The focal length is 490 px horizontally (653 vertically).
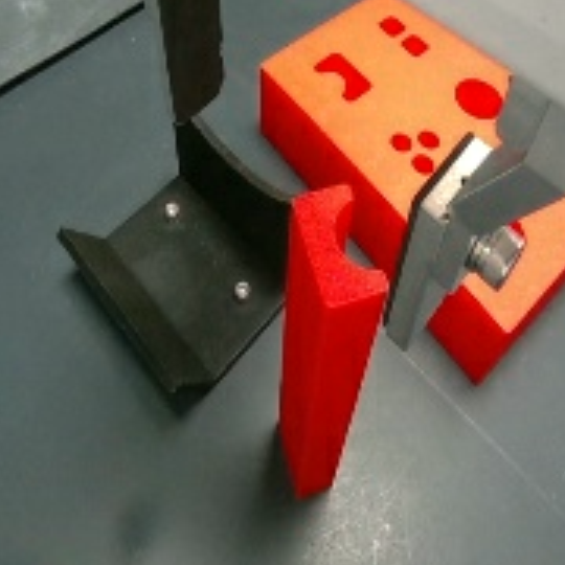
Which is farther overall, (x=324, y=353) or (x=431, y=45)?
(x=431, y=45)

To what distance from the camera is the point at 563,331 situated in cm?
34.2

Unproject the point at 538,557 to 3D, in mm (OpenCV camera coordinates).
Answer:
(143, 115, 275)

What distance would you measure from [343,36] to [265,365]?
214 mm

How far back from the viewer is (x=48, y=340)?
1.043 feet

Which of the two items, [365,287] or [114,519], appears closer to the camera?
[365,287]

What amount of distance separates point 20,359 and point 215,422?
132mm

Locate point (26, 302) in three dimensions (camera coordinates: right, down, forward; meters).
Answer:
(-0.176, 0.011, 0.330)

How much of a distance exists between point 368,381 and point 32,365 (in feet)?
0.712

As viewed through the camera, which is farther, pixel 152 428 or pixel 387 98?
pixel 387 98

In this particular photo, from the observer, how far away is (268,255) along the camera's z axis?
335 millimetres

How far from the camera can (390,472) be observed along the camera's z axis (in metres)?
0.292

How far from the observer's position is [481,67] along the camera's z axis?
1.263ft

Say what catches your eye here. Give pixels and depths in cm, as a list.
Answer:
- fixture (174, 277): 33.7 cm
- board (378, 89): 36.8 cm

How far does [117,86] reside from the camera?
43.3 centimetres

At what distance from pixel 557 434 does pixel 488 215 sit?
0.256 metres

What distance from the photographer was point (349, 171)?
339mm

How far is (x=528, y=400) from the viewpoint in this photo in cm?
31.8
